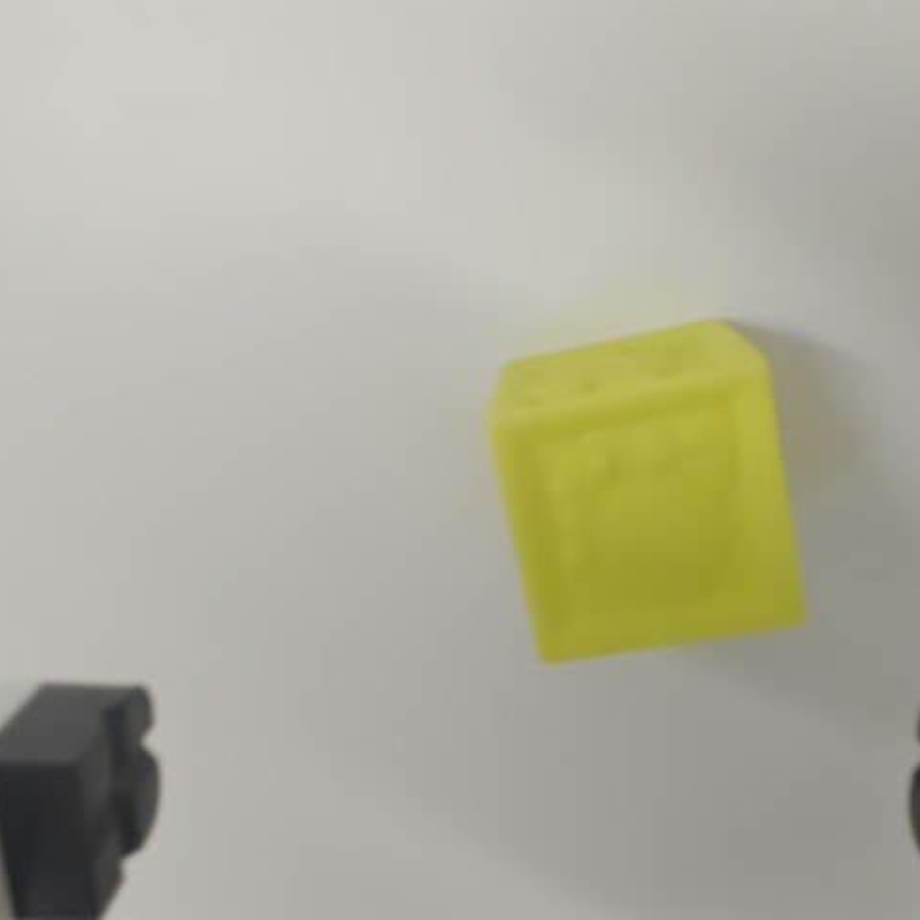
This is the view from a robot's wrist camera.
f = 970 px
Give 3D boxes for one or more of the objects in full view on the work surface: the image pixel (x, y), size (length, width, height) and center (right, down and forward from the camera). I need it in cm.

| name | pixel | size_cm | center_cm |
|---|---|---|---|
| yellow cube block | [643, 480] | [5.6, 5.4, 5.2] | [3.9, 0.3, 21.2] |

